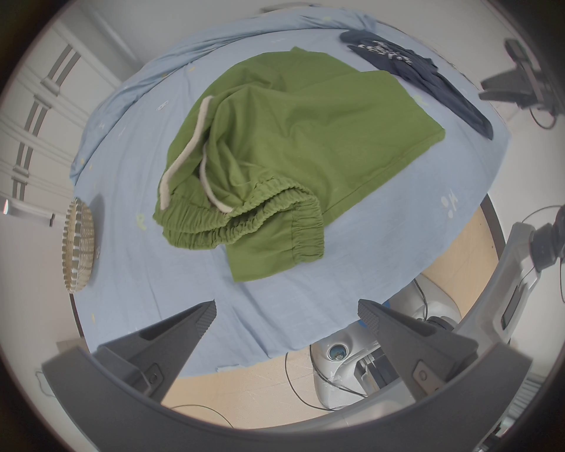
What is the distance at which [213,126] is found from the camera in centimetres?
14.3

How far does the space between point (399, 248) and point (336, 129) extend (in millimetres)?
180

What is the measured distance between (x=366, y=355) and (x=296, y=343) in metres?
0.35

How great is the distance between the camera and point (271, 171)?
0.16 meters

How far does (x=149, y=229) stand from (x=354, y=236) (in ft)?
1.04

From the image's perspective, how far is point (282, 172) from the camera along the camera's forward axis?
0.617ft

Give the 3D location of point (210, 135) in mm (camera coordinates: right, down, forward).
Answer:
(-80, -101, 144)

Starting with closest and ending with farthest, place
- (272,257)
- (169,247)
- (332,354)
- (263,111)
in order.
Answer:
(272,257) < (263,111) < (169,247) < (332,354)

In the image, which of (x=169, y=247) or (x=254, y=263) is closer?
(x=254, y=263)

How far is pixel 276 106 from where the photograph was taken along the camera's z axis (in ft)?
0.56

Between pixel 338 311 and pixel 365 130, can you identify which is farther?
pixel 365 130

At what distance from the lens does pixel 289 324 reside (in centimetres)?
15.9

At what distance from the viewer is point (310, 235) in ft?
0.48

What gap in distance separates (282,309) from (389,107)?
13.64 inches

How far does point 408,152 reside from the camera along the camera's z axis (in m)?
0.17

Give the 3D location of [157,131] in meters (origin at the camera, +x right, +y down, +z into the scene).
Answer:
(-0.299, -0.226, 0.262)

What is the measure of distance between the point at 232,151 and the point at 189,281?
189 mm

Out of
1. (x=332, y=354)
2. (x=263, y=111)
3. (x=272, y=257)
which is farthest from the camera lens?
(x=332, y=354)

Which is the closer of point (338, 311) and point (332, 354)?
point (338, 311)

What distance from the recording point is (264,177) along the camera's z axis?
159 millimetres

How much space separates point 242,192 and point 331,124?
16.1 centimetres

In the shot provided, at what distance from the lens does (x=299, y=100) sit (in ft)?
0.54

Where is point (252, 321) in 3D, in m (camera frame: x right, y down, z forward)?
(-0.037, 0.115, 0.164)
